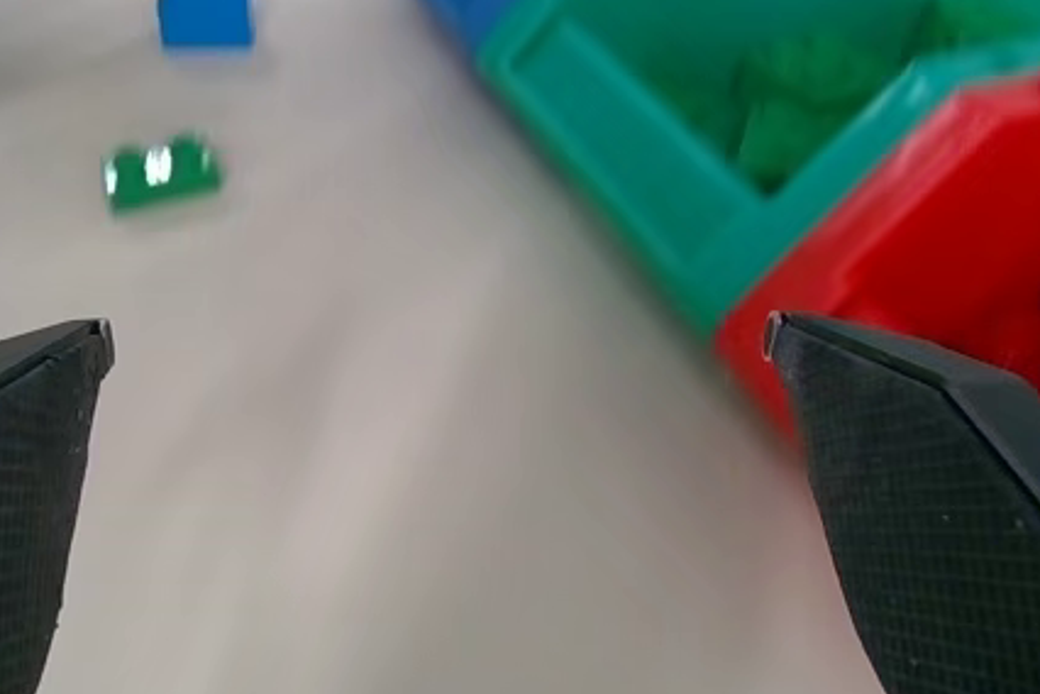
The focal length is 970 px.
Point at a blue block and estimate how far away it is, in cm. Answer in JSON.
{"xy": [208, 10], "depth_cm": 33.6}
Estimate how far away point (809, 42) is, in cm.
30.5
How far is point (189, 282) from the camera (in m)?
0.259
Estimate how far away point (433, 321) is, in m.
0.245
